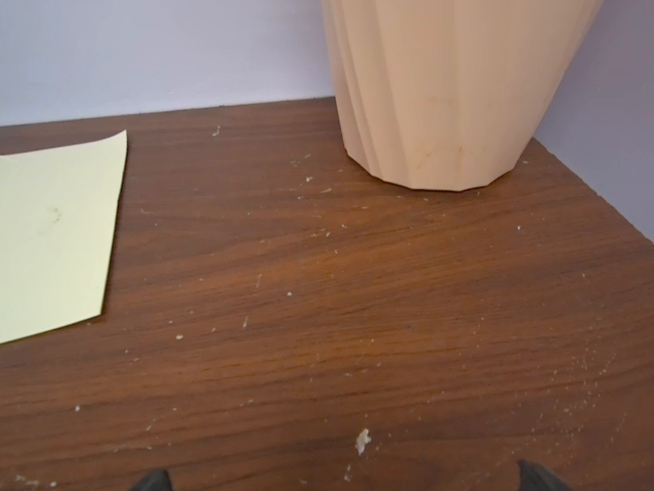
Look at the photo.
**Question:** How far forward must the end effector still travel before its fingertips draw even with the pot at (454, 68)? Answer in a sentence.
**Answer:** The approach-axis offset between the TCP and the pot at (454, 68) is 8.0in.

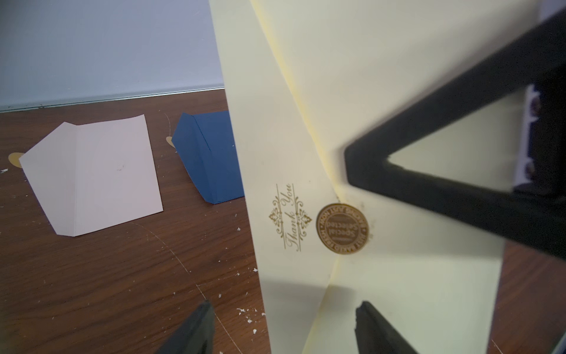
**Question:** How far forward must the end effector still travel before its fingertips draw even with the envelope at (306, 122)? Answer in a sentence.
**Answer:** The approach-axis offset between the TCP and the envelope at (306, 122) is 1.2in.

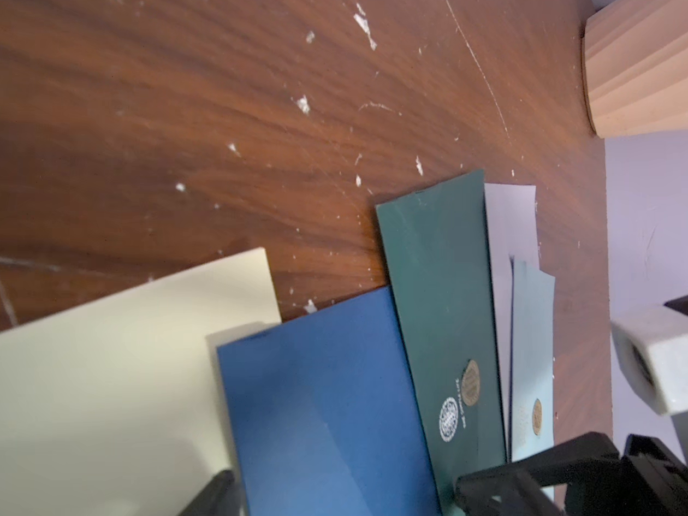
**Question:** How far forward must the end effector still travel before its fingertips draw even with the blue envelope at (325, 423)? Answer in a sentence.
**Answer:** The approach-axis offset between the TCP and the blue envelope at (325, 423) is 1.1in.

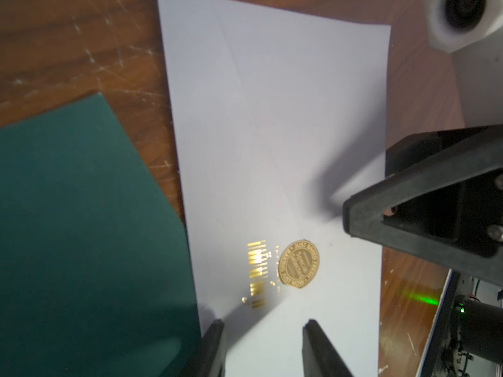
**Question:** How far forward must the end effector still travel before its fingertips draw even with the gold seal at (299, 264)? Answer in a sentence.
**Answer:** The approach-axis offset between the TCP and the gold seal at (299, 264) is 1.1in.

